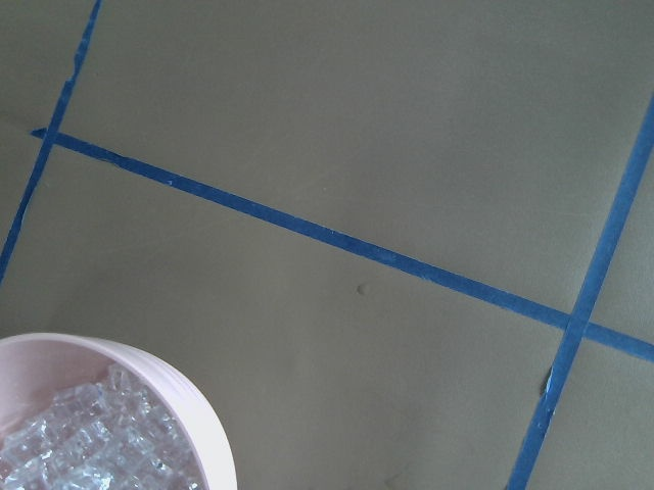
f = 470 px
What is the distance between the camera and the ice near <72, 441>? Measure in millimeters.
288 millimeters

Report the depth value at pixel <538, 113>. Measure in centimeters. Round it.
30 centimeters

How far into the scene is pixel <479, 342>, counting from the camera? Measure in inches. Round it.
12 inches

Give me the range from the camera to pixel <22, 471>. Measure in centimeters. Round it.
29 centimeters

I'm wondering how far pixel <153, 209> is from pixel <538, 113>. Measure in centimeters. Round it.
27 centimeters

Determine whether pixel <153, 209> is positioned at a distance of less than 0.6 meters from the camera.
yes

